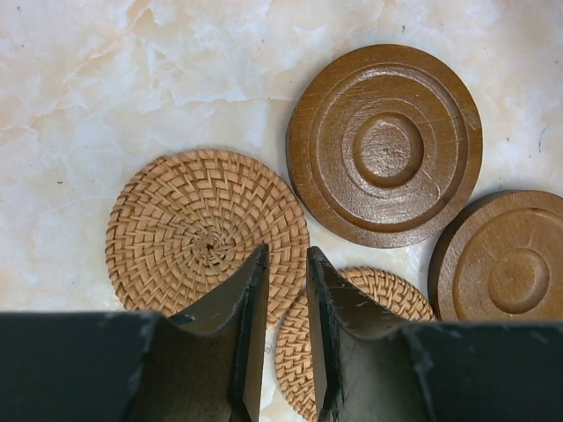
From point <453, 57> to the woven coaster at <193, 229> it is 0.18 m.
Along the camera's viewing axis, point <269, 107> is 0.19 m out.
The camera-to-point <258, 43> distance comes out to 0.18 m.
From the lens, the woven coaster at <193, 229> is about 0.18 m away.
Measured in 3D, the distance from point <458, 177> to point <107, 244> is 0.19 m.
